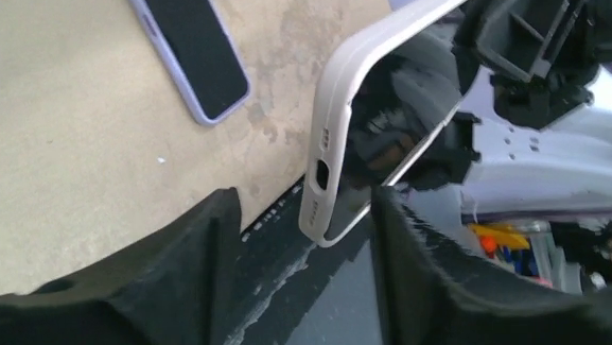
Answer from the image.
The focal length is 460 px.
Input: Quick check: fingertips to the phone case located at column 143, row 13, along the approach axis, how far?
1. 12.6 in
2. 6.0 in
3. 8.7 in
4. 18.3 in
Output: 3.
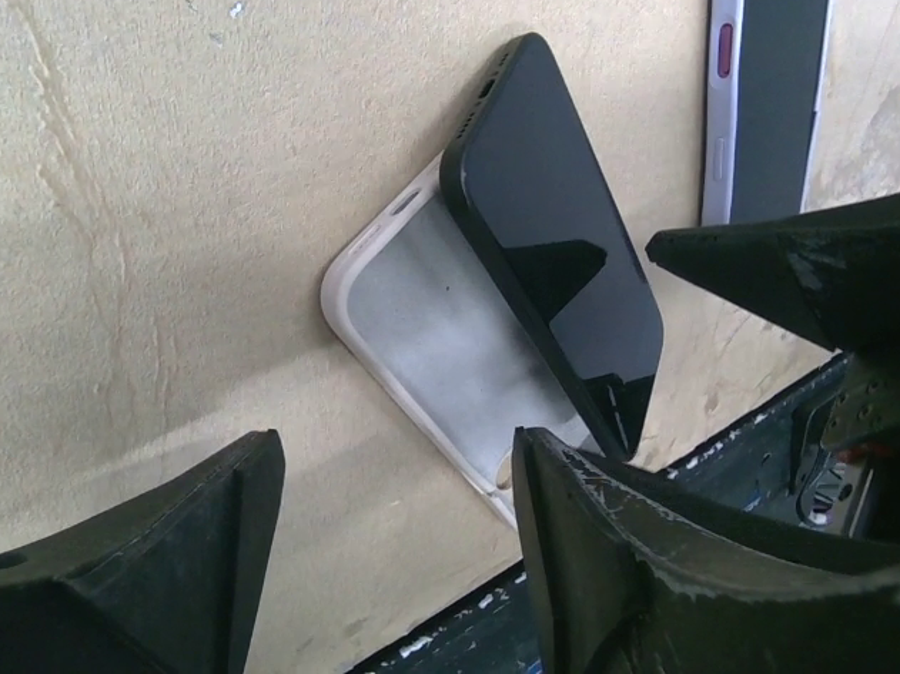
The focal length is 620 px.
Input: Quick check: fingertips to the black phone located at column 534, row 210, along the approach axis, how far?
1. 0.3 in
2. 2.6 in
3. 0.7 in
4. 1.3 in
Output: 2.
